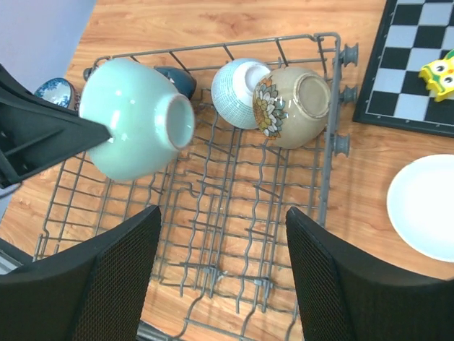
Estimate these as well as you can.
How far left or right of the fingertips is the white bowl at (450, 201)?
Answer:
25.9 cm to the right.
Tell me the gap between the fingertips and the dish rack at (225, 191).
Answer:
35.8 cm.
how much further forward from the jaw tips to the white bowl at (450, 201)
Answer:
12.6 cm.
